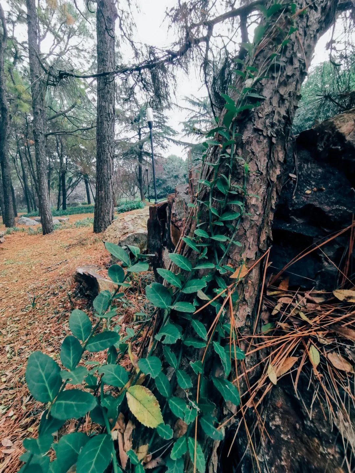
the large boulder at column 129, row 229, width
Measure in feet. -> Best guess: 2.3 ft.
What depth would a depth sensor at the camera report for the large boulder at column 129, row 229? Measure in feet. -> That's 10.8 ft.
